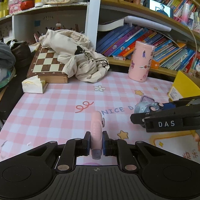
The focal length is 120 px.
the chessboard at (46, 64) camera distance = 14.0 inches.
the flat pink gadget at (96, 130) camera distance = 5.4 inches.
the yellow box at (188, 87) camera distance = 11.8 inches.
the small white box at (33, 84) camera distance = 12.2 inches.
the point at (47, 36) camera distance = 12.0 inches.
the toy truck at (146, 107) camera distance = 7.4 inches.
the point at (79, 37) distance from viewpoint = 16.0 inches.
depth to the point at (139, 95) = 15.0 inches.
